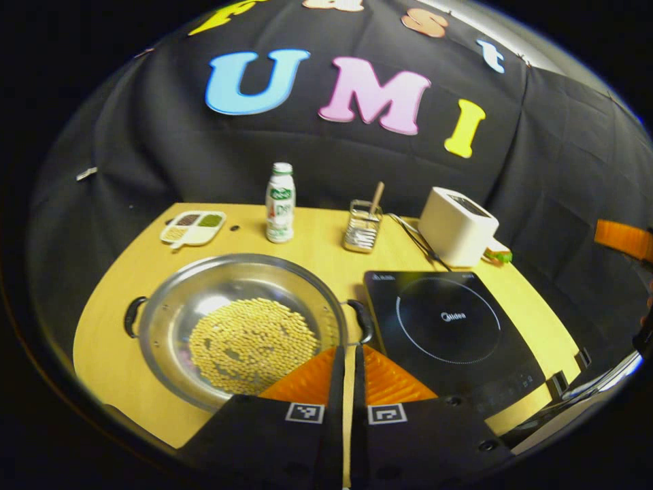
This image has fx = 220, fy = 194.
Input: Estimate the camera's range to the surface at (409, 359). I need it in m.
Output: The depth of the surface at (409, 359) is 0.224 m.
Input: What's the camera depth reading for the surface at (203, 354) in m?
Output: Measured from the camera, the surface at (203, 354) is 0.224 m away.
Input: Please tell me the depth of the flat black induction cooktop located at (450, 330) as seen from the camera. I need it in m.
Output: The depth of the flat black induction cooktop located at (450, 330) is 0.261 m.
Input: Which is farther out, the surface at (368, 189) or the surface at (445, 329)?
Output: As for the surface at (368, 189) and the surface at (445, 329), the farther away is the surface at (368, 189).
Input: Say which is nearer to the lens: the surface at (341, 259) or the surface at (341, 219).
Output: In the comparison between the surface at (341, 259) and the surface at (341, 219), the closer to the camera is the surface at (341, 259).
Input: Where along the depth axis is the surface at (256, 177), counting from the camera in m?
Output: Relative to the camera, the surface at (256, 177) sits at a depth of 0.670 m.
